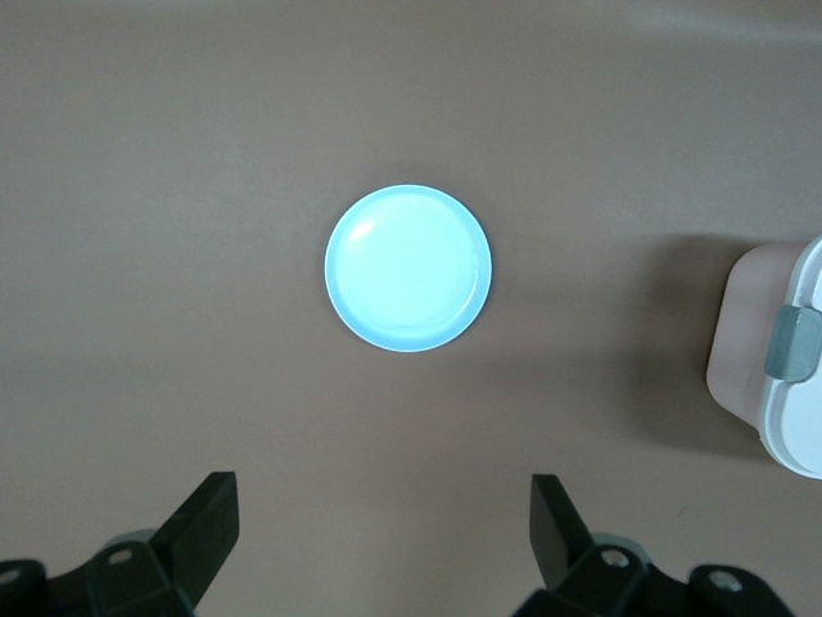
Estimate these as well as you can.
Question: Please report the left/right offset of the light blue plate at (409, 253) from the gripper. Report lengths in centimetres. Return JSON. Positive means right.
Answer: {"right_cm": 0.3}

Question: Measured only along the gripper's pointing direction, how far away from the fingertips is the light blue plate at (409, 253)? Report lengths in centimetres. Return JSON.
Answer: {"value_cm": 41.3}

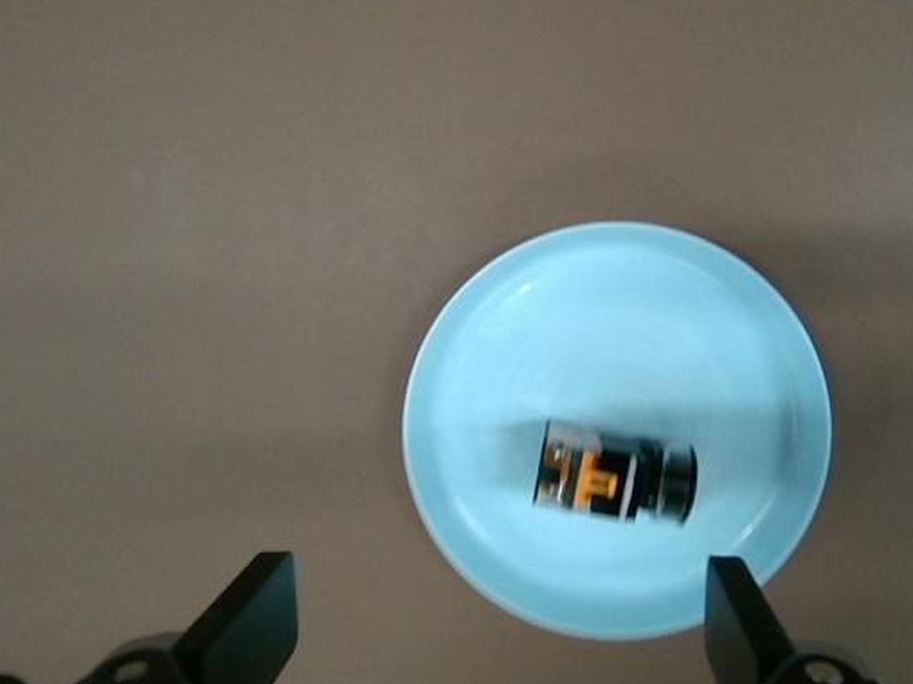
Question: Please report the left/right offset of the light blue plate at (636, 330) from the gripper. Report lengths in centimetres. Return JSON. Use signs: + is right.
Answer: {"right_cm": 5.1}

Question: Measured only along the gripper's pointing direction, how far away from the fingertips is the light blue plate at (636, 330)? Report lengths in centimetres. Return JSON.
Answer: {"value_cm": 15.5}

